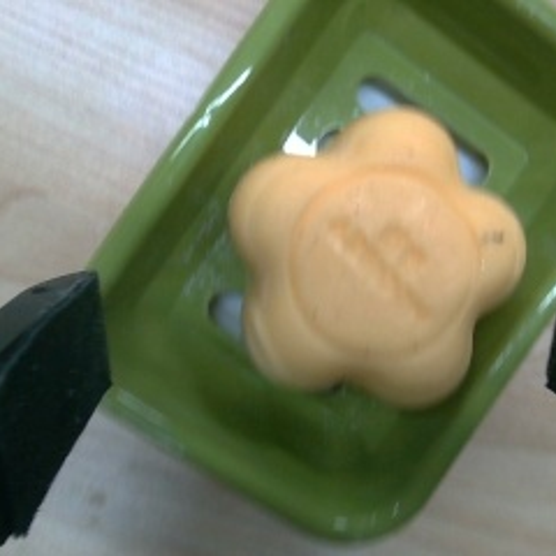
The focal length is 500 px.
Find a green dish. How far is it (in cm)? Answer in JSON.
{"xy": [339, 459], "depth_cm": 13.3}
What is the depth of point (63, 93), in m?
0.14
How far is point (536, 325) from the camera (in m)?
0.12
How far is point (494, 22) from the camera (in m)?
0.13
